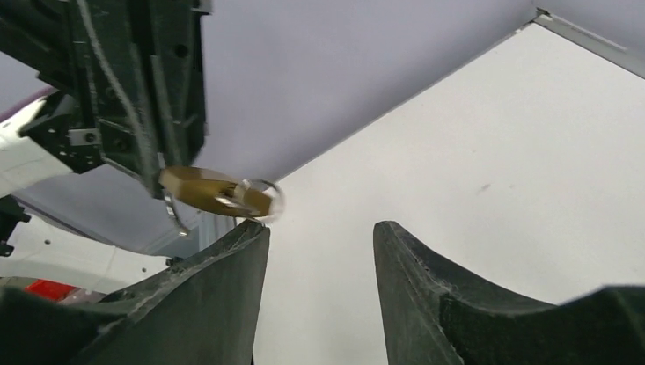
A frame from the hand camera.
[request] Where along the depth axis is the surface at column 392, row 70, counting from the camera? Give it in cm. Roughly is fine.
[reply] 74 centimetres.
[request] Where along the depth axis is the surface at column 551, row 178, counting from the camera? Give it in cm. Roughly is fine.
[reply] 51 centimetres.
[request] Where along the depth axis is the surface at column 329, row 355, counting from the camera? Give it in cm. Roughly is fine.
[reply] 52 centimetres.
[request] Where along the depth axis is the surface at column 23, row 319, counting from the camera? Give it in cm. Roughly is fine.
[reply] 3 centimetres.
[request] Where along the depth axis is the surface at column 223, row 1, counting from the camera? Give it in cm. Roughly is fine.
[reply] 59 centimetres.
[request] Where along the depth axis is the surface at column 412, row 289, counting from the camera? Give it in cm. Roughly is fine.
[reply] 9 centimetres.
